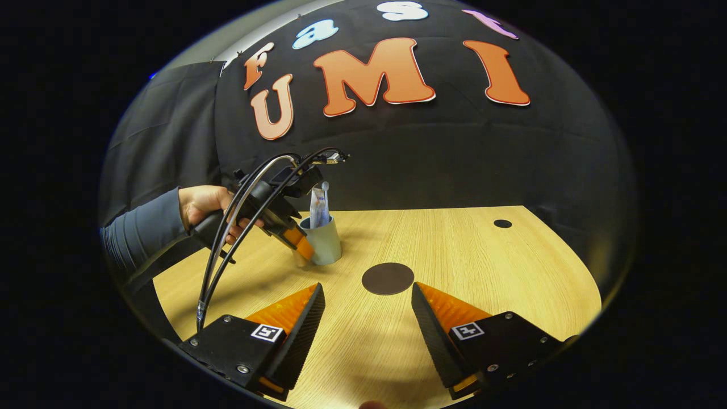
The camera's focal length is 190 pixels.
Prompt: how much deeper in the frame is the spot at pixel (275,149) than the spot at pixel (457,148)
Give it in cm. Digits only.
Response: 19.7

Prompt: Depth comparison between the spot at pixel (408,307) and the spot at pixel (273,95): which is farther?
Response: spot at pixel (273,95)

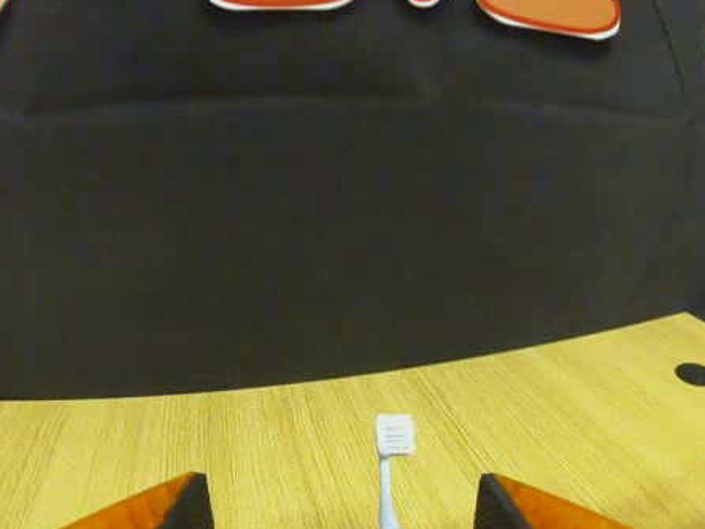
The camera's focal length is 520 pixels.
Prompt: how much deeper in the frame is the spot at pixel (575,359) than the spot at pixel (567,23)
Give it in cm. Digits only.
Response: 13.3

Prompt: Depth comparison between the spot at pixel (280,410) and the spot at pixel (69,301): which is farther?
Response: spot at pixel (280,410)

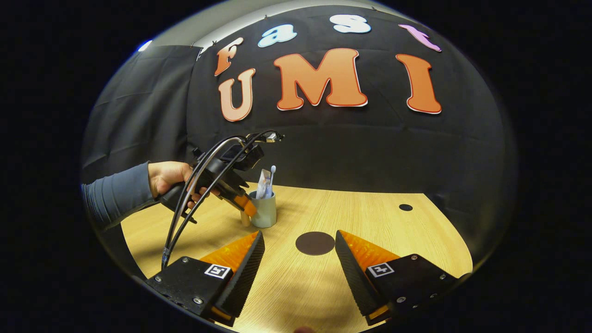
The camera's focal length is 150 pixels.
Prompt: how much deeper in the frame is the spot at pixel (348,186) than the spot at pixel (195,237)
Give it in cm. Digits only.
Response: 31.4

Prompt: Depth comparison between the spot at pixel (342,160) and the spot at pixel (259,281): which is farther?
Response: spot at pixel (342,160)

